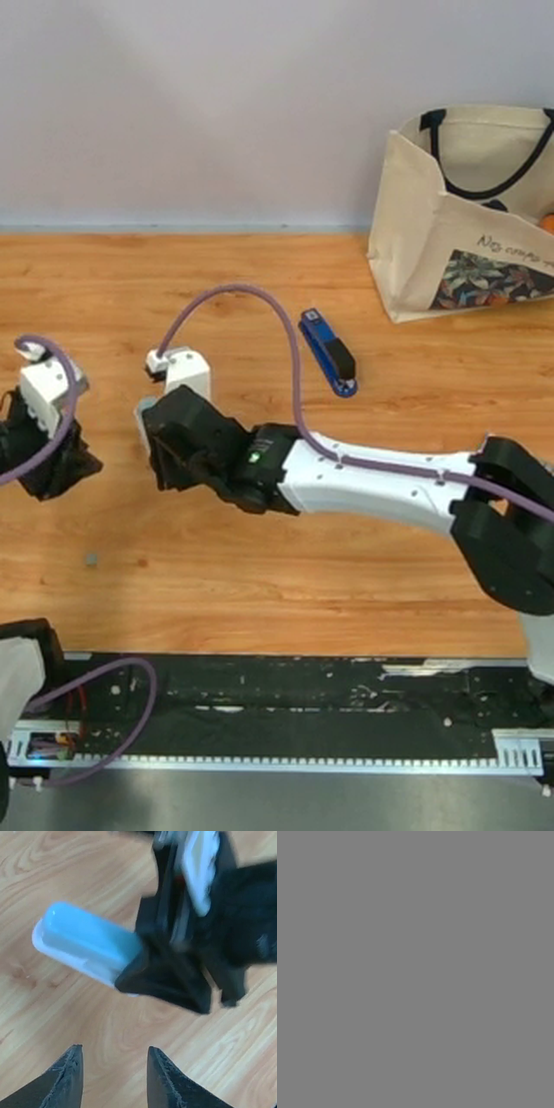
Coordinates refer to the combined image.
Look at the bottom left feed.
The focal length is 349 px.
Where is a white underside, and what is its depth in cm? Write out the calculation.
Location: (80, 947)
Edge pixels: (73, 968), (98, 916)
Size in pixels = √((98 − 73)² + (968 − 916)²) = 58 px
Real size ≈ 4.3 cm
Depth = focal length × real size ÷ size in pixels = 349 × 4.3 ÷ 58 = 25.9 cm
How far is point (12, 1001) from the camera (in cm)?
34.5
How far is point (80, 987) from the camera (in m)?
0.358
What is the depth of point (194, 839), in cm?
15.2
